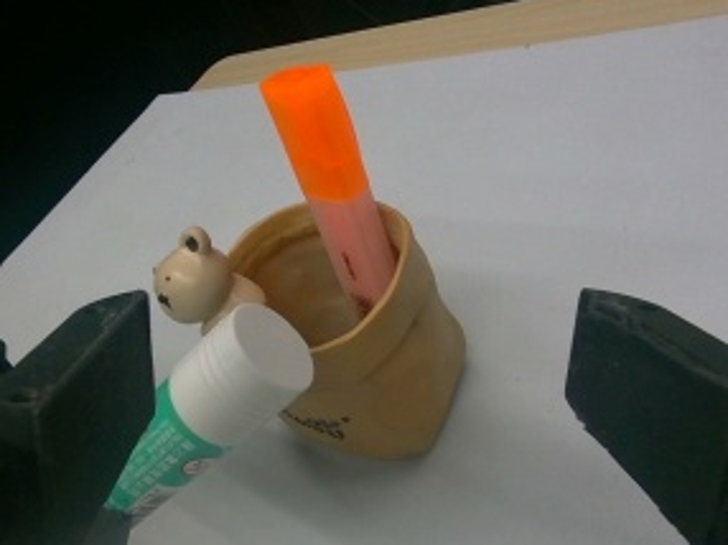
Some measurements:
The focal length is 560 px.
Should a centred tool travel towards or away from the left side of the frame to grab the white cap at 245,373? Answer in JSON.
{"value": "towards"}
Which side of the white cap at 245,373 would you tap to send it toward the middle of the picture, right or left? Answer in JSON.
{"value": "left"}
